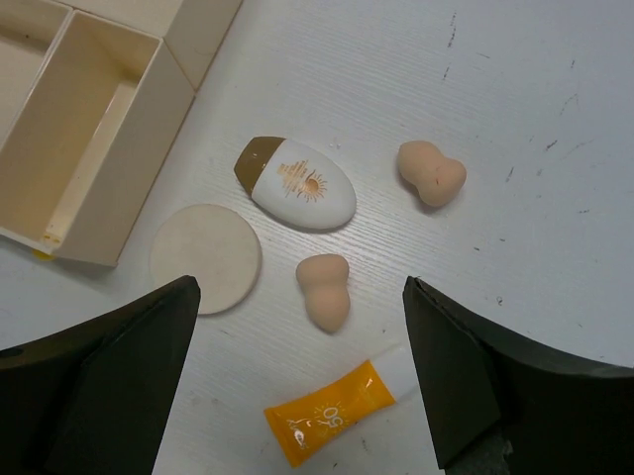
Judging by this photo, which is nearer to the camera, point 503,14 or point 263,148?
point 263,148

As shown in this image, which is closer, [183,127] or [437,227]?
[437,227]

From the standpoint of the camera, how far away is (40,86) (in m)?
0.274

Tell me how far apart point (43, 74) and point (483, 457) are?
1.121 ft

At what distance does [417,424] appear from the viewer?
0.932 feet

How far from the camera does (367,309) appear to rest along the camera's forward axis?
0.301 meters

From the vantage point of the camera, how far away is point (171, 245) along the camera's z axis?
307mm

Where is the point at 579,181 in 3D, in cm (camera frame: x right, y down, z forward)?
(21.3, -5.1, 31.3)

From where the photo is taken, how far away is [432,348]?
11.6 centimetres

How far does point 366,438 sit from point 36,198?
0.315m

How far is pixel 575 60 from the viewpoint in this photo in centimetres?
33.2

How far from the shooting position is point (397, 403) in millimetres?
287

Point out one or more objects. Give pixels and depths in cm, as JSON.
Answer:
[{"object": "peach sponges", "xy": [324, 289], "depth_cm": 27.4}, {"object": "white tabletop", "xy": [515, 148], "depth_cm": 32.0}, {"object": "orange tube", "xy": [327, 412], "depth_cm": 26.6}]

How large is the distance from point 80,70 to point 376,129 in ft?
0.789

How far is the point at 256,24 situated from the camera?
1.157ft

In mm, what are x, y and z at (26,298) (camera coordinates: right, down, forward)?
(-239, 45, 314)

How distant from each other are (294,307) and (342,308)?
0.045 meters

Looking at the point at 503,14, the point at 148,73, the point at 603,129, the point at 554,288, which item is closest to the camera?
the point at 148,73
